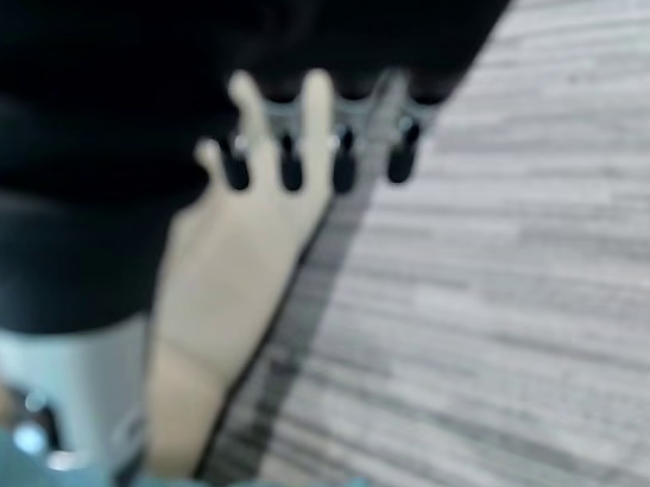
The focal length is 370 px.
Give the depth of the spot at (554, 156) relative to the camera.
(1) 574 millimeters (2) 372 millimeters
1
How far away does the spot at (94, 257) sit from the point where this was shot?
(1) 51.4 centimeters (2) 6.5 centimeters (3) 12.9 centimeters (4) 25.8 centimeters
2
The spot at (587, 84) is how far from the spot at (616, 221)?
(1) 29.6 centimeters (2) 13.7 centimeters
1
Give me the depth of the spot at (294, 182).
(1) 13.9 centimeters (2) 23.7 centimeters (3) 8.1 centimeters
1
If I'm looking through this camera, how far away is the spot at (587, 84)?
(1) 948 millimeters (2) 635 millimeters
2
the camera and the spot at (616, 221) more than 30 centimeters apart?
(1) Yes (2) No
1
